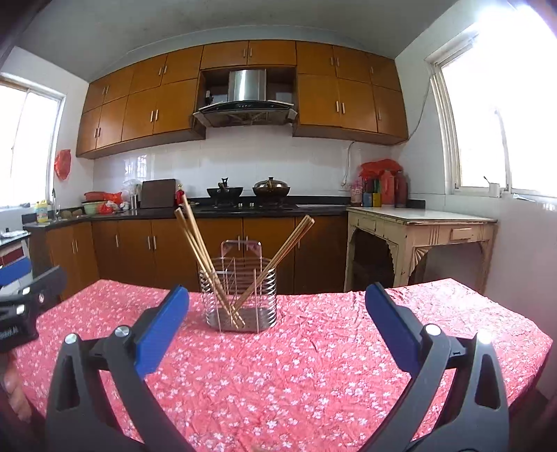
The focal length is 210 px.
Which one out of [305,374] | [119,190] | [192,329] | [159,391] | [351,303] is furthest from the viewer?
[119,190]

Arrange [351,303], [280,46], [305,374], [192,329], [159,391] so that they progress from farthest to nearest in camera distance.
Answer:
[280,46] → [351,303] → [192,329] → [305,374] → [159,391]

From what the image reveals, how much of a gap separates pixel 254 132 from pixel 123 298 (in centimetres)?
191.7

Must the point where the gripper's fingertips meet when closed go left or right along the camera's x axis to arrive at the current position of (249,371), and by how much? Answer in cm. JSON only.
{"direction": "left", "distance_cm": 4.5}

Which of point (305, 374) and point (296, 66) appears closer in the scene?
point (305, 374)

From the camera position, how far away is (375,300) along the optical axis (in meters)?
0.10

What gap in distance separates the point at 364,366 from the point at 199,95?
7.046 feet

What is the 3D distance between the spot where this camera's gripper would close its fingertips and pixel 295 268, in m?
1.51

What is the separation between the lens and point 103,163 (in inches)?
75.78

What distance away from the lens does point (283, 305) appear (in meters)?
0.49

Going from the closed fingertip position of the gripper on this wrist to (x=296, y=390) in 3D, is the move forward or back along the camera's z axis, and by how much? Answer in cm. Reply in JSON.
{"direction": "forward", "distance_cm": 10.4}

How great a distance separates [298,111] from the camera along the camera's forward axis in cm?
163.5

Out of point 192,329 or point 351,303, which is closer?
point 192,329

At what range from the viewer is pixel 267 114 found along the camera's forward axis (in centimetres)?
167.6

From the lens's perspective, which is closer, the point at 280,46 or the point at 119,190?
the point at 280,46

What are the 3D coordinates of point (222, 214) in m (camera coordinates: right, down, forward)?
(-0.394, -0.093, 1.512)

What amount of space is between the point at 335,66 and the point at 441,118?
1082mm

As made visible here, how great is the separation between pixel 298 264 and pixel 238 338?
126.2 cm

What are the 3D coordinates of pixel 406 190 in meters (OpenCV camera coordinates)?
(1.251, -0.350, 1.784)

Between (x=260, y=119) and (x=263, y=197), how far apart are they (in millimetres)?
755

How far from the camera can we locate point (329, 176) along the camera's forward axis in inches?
81.82

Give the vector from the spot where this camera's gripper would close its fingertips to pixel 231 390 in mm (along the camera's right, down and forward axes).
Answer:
(-66, 194, 101)

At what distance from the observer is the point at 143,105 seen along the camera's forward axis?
1517 mm

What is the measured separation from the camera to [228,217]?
1.52 m

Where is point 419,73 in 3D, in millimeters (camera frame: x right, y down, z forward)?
(1308, -1414, 1249)

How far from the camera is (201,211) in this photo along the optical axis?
1571mm

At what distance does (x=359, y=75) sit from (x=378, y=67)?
31.7cm
